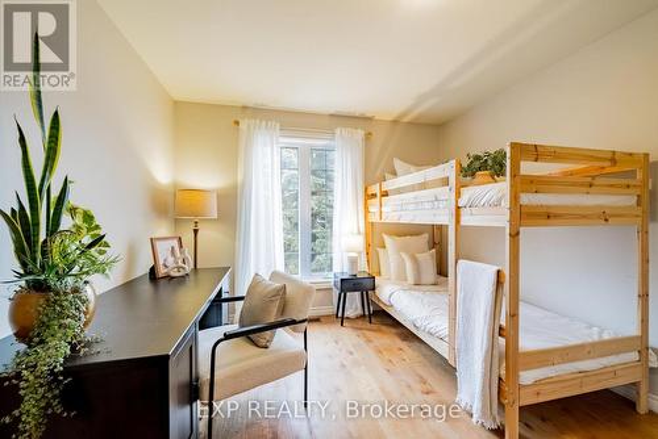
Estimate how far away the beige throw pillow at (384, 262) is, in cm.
352.6
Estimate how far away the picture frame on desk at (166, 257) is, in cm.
226.0
